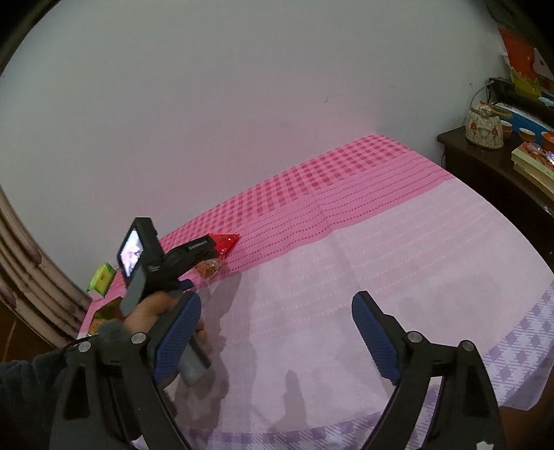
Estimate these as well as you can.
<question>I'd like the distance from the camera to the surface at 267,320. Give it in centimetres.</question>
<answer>25.0</answer>
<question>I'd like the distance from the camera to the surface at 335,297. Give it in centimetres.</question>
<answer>23.1</answer>
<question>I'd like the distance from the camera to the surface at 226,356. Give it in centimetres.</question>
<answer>23.3</answer>
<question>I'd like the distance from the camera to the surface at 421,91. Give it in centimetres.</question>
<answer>39.8</answer>
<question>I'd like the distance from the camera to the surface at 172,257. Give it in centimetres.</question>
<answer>22.9</answer>
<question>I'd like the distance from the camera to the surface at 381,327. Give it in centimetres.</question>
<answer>7.6</answer>
